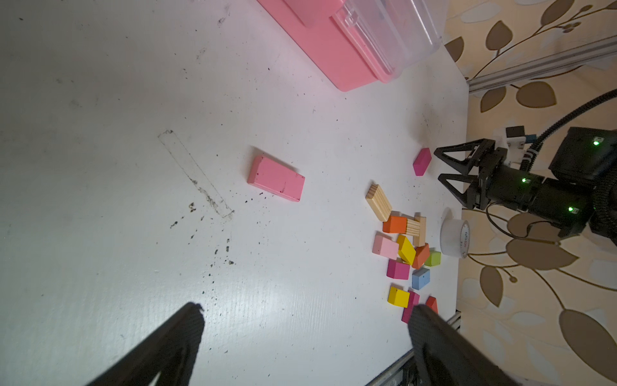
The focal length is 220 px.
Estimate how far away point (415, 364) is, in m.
0.465
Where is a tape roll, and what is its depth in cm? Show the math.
Position in the image: (454, 239)
Edges: (451, 256), (458, 219)
Span in the image = sqrt((458 - 451)^2 + (256 - 219)^2) = 38 px
Physical span ≈ 9.4 cm
Distance = focal length * physical span / span in the image = 220 * 9.4 / 38 = 54.4 cm
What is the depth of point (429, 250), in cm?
48.6
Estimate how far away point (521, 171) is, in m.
0.370
